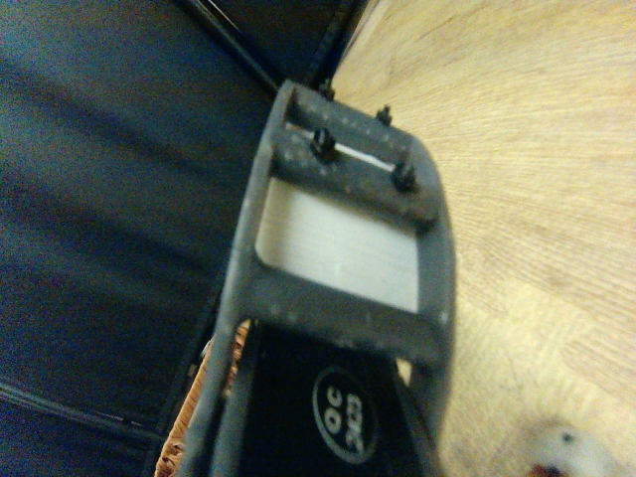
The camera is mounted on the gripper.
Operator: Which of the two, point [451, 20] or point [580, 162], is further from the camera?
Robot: point [451, 20]
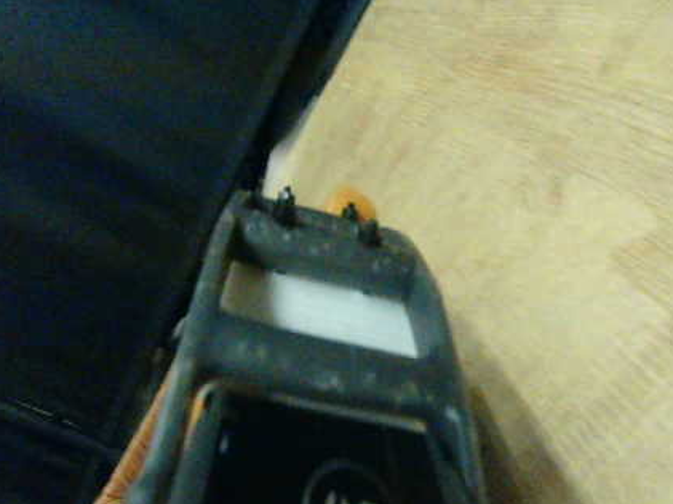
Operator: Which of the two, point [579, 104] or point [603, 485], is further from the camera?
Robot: point [579, 104]
